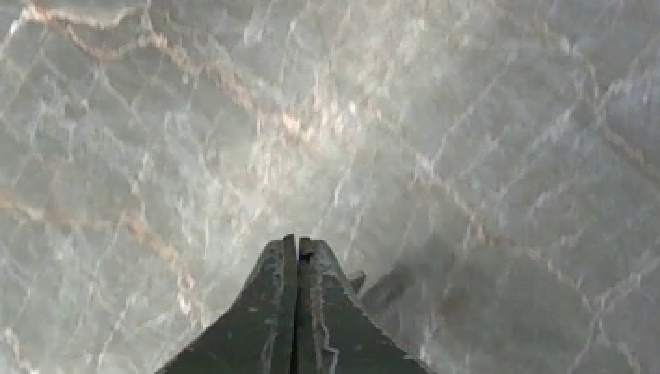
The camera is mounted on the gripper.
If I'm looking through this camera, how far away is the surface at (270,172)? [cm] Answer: Roughly 19.7 cm from the viewpoint.
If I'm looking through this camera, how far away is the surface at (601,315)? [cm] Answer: Roughly 17.3 cm from the viewpoint.
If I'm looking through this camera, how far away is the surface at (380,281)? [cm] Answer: Roughly 18.9 cm from the viewpoint.
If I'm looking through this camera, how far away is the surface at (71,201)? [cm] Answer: Roughly 21.7 cm from the viewpoint.
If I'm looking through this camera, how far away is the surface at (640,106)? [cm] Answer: Roughly 16.9 cm from the viewpoint.
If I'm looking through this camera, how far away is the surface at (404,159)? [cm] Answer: Roughly 18.6 cm from the viewpoint.
